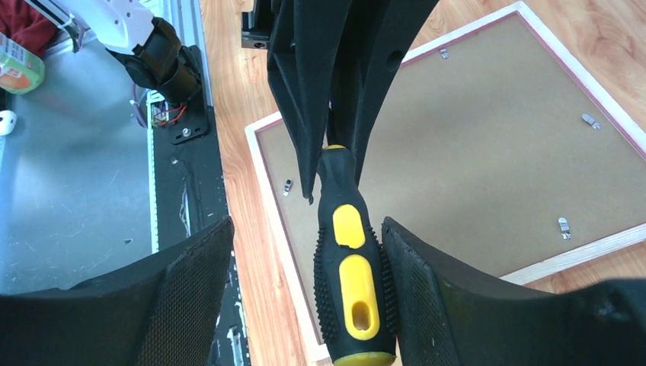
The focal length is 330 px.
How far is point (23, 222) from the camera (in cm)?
57.5
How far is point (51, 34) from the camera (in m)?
0.747
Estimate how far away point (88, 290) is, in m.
0.067
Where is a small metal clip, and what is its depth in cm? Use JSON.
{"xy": [564, 224], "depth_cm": 35.2}
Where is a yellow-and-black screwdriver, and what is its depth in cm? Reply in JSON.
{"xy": [353, 274], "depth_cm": 11.4}
